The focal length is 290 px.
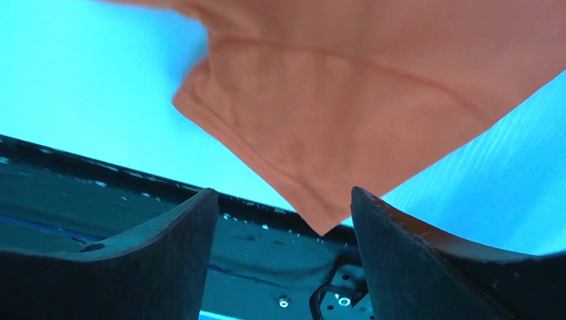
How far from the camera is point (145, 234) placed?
8.7 cm

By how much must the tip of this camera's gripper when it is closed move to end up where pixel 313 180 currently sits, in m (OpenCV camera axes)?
(0.021, -0.003, 0.063)

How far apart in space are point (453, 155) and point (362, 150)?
0.207 feet

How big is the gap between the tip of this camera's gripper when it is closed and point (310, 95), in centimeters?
7.2

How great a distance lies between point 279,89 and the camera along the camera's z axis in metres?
0.185

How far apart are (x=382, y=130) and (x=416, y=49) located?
53mm

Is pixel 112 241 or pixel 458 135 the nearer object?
pixel 112 241

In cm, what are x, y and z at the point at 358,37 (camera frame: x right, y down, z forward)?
(4.3, -7.3, 16.8)

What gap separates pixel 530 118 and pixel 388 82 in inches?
3.76

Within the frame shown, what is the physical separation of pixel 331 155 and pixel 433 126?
0.228ft

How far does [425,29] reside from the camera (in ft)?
0.537

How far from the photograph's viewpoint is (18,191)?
0.769 ft

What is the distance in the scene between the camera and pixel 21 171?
8.90 inches

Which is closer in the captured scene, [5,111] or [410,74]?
[410,74]

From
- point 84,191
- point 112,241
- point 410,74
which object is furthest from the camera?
point 84,191

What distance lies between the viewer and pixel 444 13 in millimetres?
160

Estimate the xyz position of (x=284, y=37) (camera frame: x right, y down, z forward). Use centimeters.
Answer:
(0.0, -7.4, 17.2)

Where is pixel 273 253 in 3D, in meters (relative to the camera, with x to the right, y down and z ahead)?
(-0.010, 0.078, 0.242)

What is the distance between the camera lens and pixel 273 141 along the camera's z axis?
0.201 metres

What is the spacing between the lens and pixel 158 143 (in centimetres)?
20.9

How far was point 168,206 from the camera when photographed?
0.752 feet

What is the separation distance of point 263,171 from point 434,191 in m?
0.126

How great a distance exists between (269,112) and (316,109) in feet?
0.101

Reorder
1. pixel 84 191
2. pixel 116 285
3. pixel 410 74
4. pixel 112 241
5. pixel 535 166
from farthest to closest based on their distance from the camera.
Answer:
pixel 84 191 → pixel 535 166 → pixel 410 74 → pixel 112 241 → pixel 116 285

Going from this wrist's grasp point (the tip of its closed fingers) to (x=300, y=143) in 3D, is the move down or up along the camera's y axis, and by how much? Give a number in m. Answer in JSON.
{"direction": "up", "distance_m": 0.030}

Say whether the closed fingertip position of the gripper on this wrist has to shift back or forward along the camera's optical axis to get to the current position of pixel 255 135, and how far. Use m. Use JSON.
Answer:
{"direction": "forward", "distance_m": 0.051}
